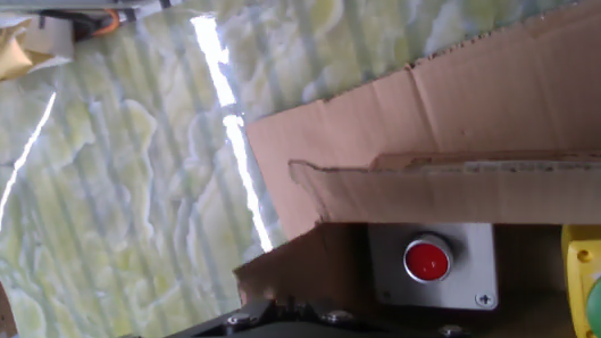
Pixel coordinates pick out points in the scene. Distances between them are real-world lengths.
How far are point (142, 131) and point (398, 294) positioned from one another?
287mm

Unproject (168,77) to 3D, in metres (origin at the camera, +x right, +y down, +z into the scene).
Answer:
(-0.117, -0.081, 0.456)

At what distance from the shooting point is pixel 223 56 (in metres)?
0.43

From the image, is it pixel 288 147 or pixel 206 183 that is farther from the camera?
pixel 206 183

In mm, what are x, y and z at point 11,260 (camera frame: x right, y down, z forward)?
(-335, 105, 599)

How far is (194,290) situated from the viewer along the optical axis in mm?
506

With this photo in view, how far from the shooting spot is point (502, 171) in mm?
202

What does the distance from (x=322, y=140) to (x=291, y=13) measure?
0.334 feet

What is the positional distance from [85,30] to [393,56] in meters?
0.28

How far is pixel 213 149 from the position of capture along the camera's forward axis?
45.7 centimetres

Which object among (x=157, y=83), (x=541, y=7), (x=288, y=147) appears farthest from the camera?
(x=157, y=83)

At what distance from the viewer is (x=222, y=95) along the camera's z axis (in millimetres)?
439

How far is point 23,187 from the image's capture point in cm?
56.2

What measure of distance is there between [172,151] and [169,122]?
0.091 feet

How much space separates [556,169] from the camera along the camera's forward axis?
195mm

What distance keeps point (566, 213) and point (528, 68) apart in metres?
0.16

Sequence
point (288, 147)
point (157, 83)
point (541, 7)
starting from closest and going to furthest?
point (541, 7)
point (288, 147)
point (157, 83)

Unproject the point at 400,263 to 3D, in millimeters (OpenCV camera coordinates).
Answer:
(61, 57, 313)

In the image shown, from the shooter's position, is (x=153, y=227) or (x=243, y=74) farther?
(x=153, y=227)

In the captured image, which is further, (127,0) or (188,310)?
(188,310)

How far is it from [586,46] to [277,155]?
0.23m

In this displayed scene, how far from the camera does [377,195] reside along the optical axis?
0.24 m

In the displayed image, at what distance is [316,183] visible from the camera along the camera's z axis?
9.57 inches
